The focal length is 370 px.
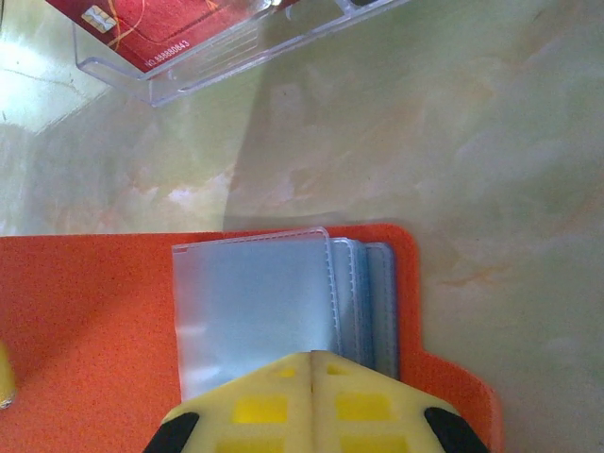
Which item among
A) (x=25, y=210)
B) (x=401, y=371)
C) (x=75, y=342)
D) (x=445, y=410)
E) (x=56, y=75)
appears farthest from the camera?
(x=25, y=210)

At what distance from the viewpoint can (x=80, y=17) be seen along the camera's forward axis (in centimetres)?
12.9

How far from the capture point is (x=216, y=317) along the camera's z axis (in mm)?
111

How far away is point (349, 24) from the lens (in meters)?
0.101

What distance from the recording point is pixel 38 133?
0.242 m

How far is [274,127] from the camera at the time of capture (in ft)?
0.381

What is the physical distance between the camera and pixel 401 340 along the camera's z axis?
0.288ft

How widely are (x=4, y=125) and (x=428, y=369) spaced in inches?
13.86

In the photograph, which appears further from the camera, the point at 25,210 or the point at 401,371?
the point at 25,210

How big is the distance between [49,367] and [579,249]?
0.143 metres

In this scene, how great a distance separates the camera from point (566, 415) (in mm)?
69

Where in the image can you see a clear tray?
(179, 80)

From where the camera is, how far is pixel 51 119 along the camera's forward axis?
22.8 centimetres

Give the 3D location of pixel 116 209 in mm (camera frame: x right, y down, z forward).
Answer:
(-90, -8, 175)

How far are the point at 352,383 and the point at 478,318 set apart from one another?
1.21 inches

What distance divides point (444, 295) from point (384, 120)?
0.150 ft

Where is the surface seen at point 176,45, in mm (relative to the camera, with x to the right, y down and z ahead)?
(-48, -67, 135)

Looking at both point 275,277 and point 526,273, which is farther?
point 275,277
